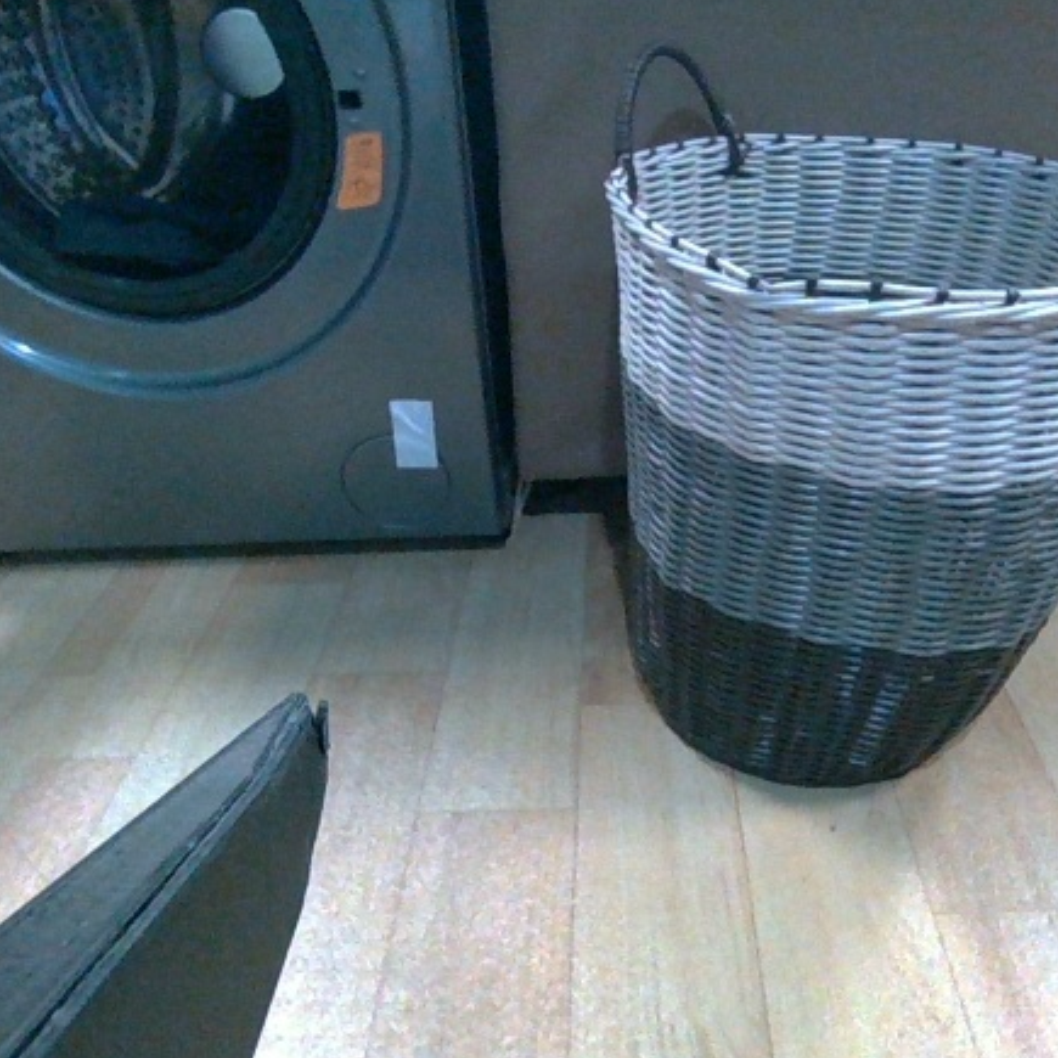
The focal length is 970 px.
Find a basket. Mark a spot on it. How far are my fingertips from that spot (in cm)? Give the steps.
Where the fingertips would meet: pixel (694, 711), depth ≈ 10.0 cm
Basket: pixel (905, 353), depth ≈ 54.8 cm
Ahead = object depth − fingertip depth = 54.8 − 10.0 = 44.8 cm
Right of the fingertips ≈ 15.5 cm
Down from the fingertips ≈ -10.2 cm
Total distance = √(ahead² + right² + down²) = √(44.8² + 15.5² + (-10.2)²) = 48.5 cm
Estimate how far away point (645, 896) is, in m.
0.68
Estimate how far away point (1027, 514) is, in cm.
61.0
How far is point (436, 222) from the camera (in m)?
0.82
